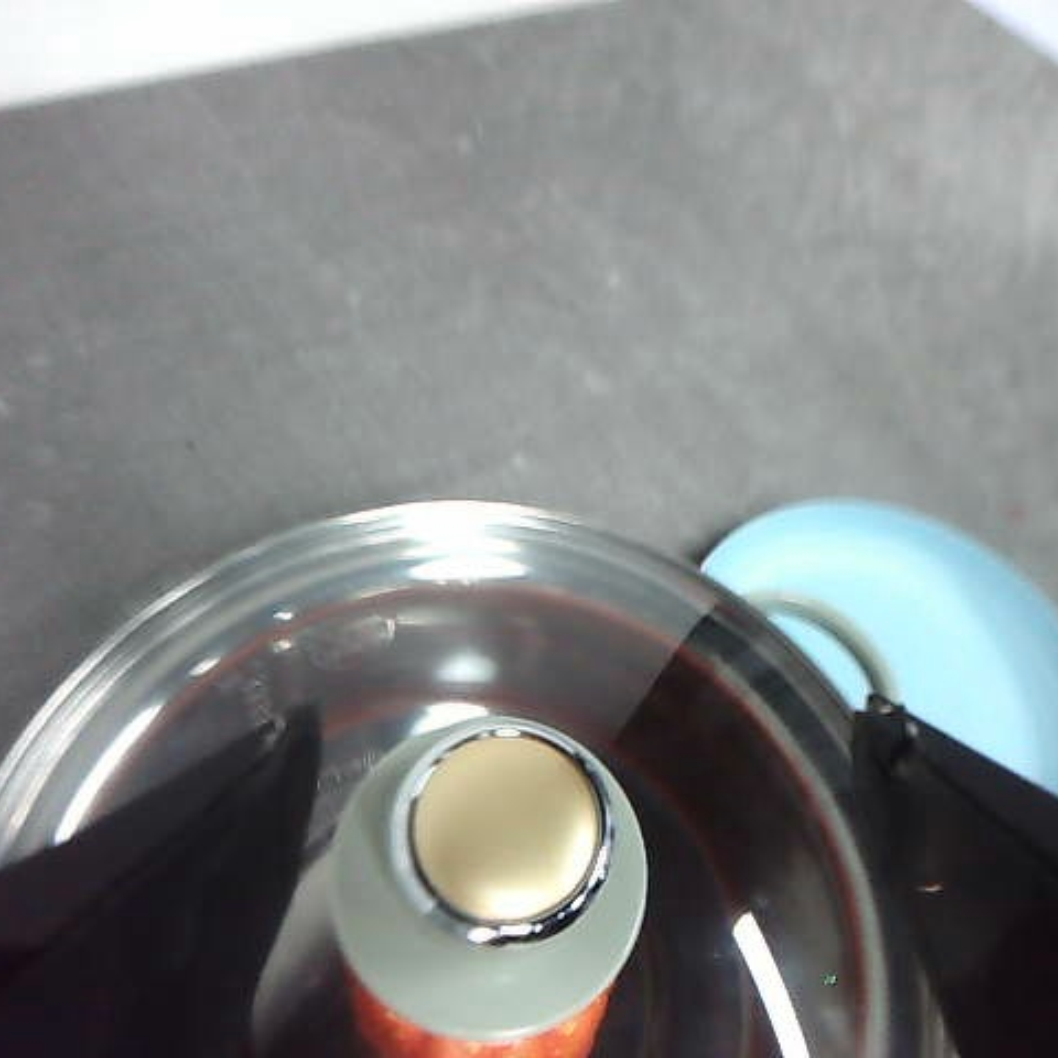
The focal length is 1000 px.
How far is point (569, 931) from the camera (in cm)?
20.7
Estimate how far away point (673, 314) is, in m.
0.588
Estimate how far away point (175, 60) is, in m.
0.625
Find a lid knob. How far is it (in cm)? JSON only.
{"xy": [503, 849], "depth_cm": 20.0}
